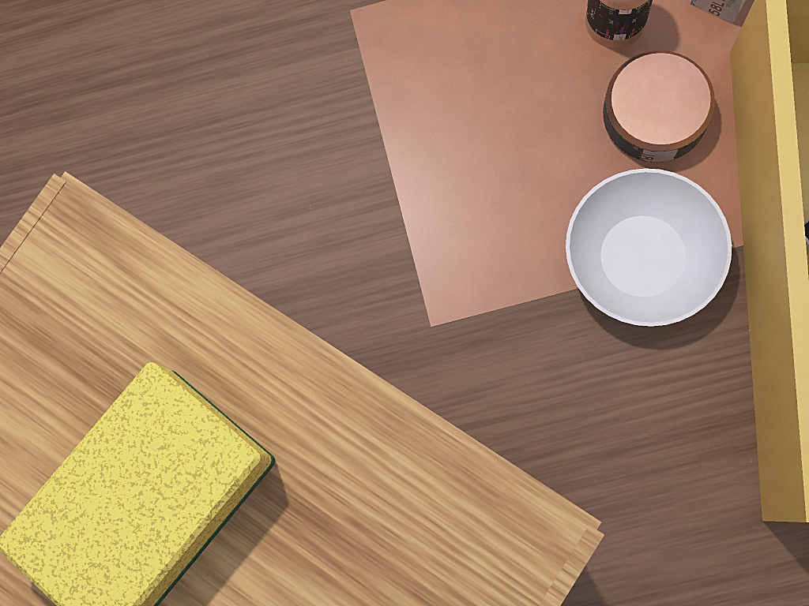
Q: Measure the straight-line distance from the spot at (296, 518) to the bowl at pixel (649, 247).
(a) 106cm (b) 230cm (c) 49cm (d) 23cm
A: c
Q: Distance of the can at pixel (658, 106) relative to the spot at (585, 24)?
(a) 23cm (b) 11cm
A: b
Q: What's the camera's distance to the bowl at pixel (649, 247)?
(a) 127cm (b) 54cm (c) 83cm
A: c
